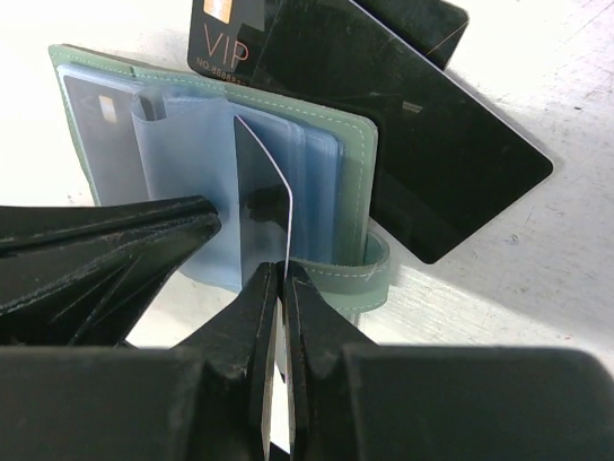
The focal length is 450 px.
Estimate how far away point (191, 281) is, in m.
0.24
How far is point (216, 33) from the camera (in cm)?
14.9
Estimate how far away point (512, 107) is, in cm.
11.0
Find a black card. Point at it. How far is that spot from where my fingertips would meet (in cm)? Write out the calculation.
Where the fingertips would meet: pixel (281, 273), depth: about 14.9 cm
Black card: pixel (454, 165), depth: about 12.5 cm
Ahead = object depth - fingertip depth = 12.5 - 14.9 = -2.4 cm
Right of the fingertips: about 4.9 cm
Down from the fingertips: about -3.3 cm
Straight-line distance = sqrt(ahead^2 + right^2 + down^2) = sqrt((-2.4)^2 + 4.9^2 + (-3.3)^2) = 6.4 cm
